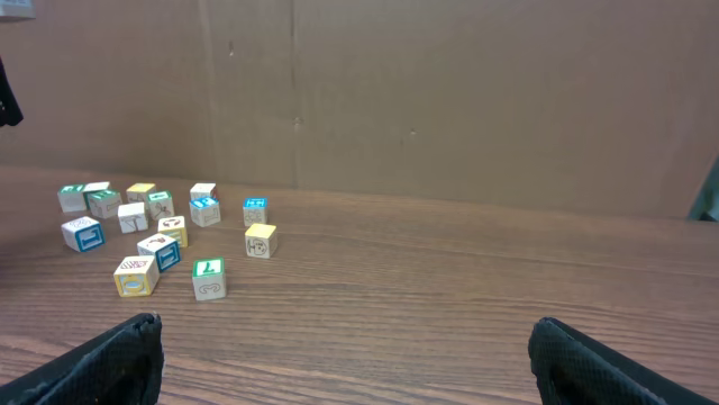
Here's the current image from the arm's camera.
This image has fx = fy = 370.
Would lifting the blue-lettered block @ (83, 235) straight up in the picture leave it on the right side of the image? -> no
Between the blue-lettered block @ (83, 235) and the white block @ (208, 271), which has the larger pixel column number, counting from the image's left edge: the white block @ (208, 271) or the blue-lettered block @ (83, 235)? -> the white block
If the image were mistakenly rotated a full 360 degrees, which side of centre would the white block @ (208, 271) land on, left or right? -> left
